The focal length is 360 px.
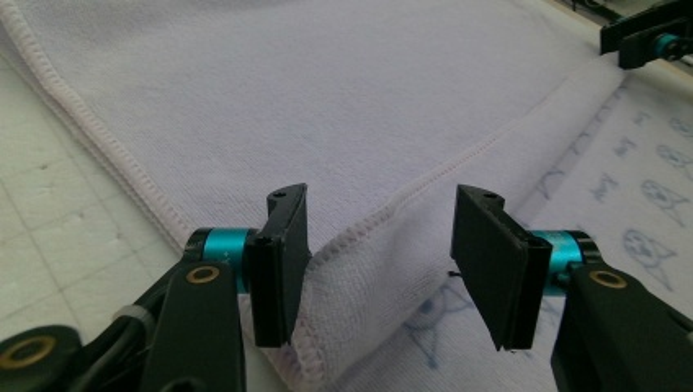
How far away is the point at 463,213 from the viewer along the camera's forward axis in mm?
94

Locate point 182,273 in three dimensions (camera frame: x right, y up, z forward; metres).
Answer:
(-0.031, -0.015, 0.067)

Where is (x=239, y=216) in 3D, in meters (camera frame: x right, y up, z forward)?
(-0.035, -0.007, 0.117)

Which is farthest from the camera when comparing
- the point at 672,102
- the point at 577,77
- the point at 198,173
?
the point at 672,102

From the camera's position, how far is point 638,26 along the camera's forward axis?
0.27 m

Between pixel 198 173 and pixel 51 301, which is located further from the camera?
pixel 198 173

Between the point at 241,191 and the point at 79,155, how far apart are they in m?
0.06

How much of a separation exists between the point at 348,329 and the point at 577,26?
398 millimetres

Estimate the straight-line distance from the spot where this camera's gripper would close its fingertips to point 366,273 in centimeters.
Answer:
2.6

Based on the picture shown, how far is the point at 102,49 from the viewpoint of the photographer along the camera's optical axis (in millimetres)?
162

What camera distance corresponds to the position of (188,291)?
6.3cm

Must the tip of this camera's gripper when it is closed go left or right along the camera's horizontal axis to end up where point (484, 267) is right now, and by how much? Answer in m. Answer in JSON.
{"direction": "right", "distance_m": 0.021}

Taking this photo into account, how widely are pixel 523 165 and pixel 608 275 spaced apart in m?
0.12

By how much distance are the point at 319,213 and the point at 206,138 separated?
6.1cm

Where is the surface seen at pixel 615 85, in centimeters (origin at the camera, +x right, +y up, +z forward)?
(21.2, 8.5, 27.5)

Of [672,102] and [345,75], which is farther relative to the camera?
[672,102]

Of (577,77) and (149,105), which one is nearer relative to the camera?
(149,105)

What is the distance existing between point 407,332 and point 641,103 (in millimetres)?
296

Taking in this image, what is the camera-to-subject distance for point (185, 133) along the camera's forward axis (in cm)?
14.3

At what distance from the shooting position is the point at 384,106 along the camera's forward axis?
0.18 meters

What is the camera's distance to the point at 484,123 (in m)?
0.20

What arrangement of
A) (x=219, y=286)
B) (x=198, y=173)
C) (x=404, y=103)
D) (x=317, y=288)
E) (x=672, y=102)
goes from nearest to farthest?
1. (x=219, y=286)
2. (x=317, y=288)
3. (x=198, y=173)
4. (x=404, y=103)
5. (x=672, y=102)

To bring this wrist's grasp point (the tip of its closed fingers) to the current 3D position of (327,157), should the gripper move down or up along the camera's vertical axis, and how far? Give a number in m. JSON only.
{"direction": "up", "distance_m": 0.022}

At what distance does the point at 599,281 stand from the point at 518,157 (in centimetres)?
12.5

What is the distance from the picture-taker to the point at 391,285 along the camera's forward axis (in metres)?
0.10

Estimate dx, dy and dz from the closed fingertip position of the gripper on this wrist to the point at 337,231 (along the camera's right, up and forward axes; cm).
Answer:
(-1.3, -0.5, 0.1)

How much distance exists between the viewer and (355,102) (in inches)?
7.16
